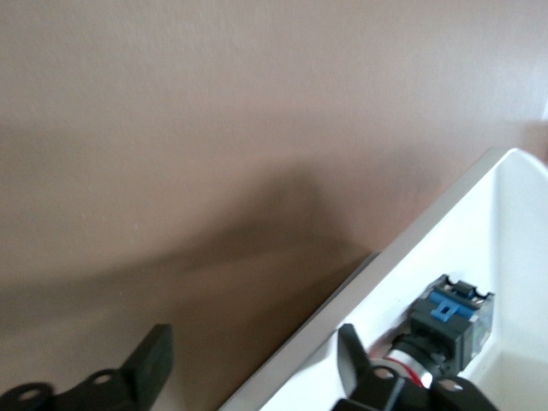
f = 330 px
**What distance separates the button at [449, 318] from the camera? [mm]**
Roughly 180 millimetres from the viewpoint.

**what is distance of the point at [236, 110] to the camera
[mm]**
Roughly 247 millimetres from the viewpoint.

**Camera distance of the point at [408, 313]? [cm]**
It's about 19.2 centimetres away.

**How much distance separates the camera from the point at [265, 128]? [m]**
About 0.266 metres.

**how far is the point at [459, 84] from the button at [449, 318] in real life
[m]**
They're about 0.323 metres apart.

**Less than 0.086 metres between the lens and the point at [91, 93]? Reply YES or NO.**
NO

